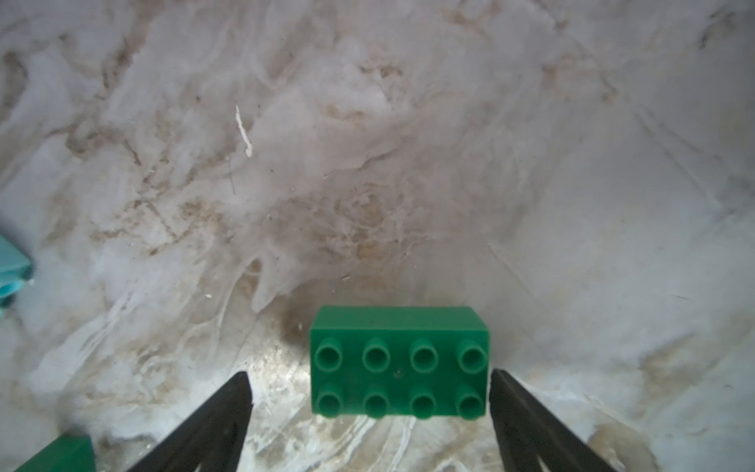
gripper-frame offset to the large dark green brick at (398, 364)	Right by 0.8 centimetres, up by 1.1 centimetres, back by 0.0 centimetres
